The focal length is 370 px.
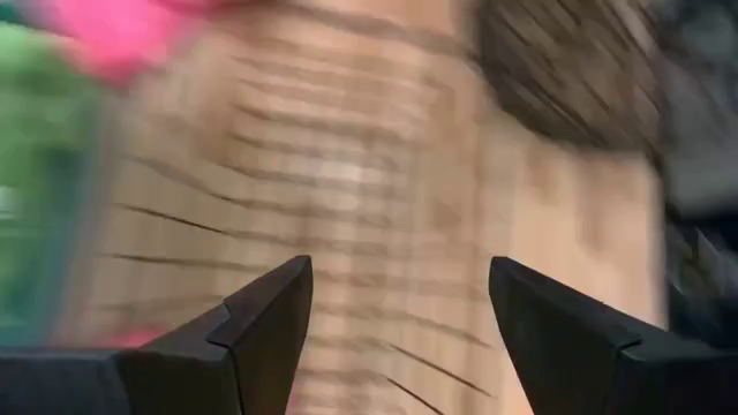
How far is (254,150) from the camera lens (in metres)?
0.34

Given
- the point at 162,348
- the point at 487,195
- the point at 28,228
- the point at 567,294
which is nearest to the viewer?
the point at 162,348

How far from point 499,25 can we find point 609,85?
0.443ft

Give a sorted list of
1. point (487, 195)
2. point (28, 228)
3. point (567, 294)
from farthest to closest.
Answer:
point (487, 195), point (28, 228), point (567, 294)

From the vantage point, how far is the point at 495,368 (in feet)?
1.18

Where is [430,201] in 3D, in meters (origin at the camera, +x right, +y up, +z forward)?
(0.058, 0.009, 0.368)

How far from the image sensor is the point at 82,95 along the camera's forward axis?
31.9 cm

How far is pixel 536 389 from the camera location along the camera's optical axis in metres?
0.08

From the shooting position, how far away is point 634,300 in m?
0.40

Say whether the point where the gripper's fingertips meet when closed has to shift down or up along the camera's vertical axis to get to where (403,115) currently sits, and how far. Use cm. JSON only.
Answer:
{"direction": "up", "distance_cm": 11.4}

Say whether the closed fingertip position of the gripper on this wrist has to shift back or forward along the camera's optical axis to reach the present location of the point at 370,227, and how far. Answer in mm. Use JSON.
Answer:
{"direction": "forward", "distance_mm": 243}

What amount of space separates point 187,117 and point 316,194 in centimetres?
13.5

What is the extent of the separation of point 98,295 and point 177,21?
0.25 meters

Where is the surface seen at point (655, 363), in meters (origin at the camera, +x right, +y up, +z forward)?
(0.041, -0.022, 0.054)

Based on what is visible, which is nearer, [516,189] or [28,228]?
[28,228]

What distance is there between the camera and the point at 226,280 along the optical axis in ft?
1.06

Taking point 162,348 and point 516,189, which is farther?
point 516,189

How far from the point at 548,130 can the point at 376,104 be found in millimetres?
189

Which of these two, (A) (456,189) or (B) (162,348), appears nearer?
(B) (162,348)

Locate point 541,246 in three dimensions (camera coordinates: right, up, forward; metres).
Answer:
(0.176, -0.037, 0.385)

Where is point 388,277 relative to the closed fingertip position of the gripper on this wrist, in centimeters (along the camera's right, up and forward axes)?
(0.5, -4.3, 24.0)

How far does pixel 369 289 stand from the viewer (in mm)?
345

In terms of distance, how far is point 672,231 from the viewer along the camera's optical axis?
407 millimetres

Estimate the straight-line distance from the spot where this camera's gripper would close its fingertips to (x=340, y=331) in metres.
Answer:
0.24

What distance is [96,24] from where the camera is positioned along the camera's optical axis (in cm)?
32.7

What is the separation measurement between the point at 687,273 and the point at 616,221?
8.3cm

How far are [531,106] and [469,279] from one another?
0.638ft
